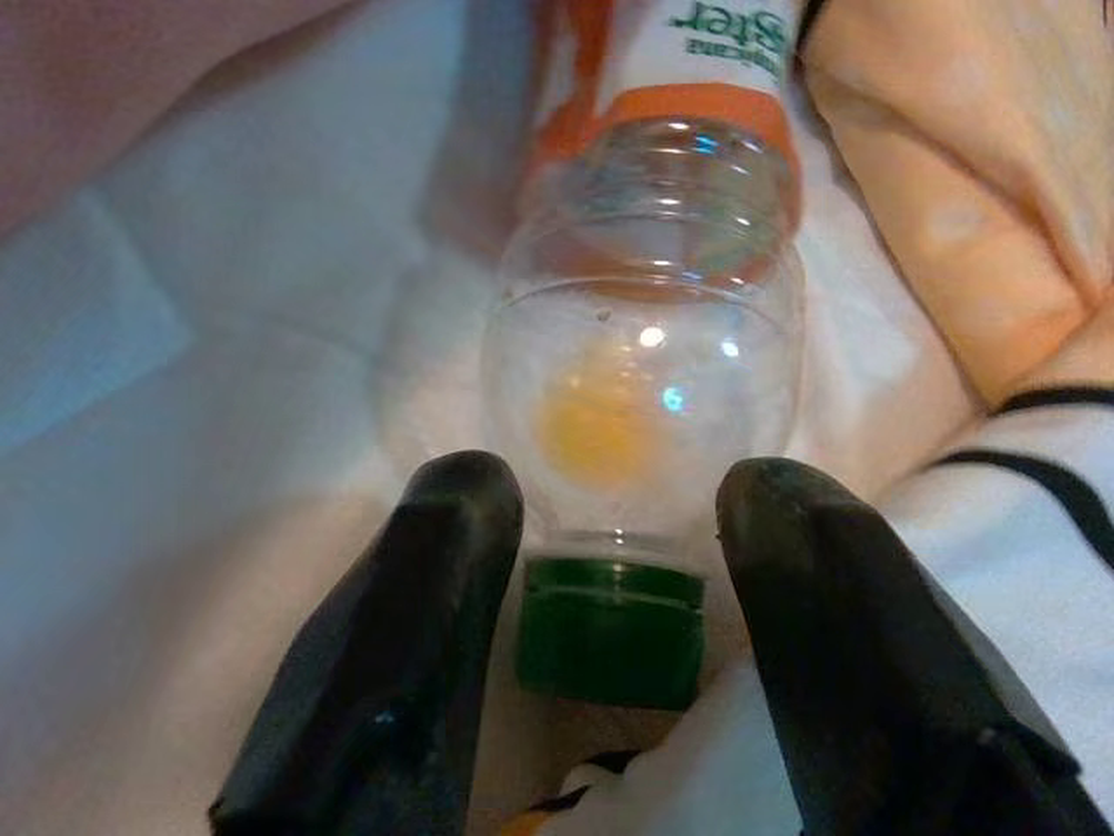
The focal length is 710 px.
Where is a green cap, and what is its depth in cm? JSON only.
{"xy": [608, 627], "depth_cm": 10.6}
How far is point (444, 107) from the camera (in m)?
0.14
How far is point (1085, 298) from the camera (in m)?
0.14
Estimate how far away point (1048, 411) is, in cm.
12.8
